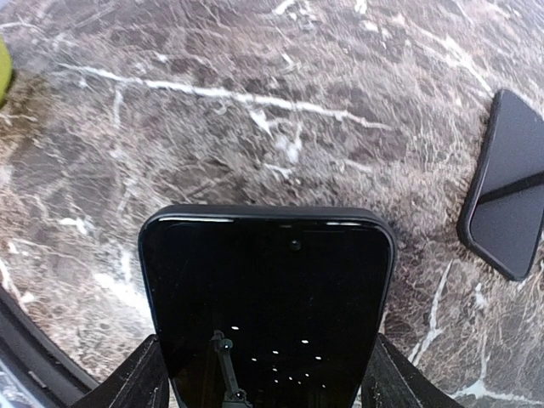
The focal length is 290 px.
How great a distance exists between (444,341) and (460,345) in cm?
1.5

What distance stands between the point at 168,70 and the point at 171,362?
18.8cm

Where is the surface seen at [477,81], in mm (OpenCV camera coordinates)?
(183, -106, 188)

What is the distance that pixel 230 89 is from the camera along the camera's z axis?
18.5cm

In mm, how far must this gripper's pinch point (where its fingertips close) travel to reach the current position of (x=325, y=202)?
98

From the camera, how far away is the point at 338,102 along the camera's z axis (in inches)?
7.17

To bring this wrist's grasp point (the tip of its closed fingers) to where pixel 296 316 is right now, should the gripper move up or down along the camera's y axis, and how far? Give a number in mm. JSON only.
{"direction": "up", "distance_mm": 18}

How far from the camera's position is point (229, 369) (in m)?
0.09

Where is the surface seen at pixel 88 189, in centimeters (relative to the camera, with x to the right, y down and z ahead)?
(-11.8, -1.0, 17.2)

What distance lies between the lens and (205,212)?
8.0 centimetres

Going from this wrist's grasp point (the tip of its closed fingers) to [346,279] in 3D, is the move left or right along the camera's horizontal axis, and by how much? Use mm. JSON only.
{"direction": "right", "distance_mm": 24}

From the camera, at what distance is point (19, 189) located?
17.3cm

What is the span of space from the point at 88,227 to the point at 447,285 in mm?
234

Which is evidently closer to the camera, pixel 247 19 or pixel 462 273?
pixel 462 273

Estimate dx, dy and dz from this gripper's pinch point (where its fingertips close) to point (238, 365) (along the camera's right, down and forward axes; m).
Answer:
(-0.009, 0.003, -0.004)

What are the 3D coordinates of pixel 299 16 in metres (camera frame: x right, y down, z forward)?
(0.029, -0.152, 0.200)

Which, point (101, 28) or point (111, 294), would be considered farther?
point (101, 28)

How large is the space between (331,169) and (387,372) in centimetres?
12.2

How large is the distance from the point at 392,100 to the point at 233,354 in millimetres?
184

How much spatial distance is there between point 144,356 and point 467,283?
0.19 m

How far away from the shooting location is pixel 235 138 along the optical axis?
0.18 m

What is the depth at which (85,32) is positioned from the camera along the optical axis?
206 mm

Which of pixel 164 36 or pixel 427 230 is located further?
pixel 164 36

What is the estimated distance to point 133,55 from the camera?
0.641ft

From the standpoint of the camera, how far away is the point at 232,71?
0.619 feet
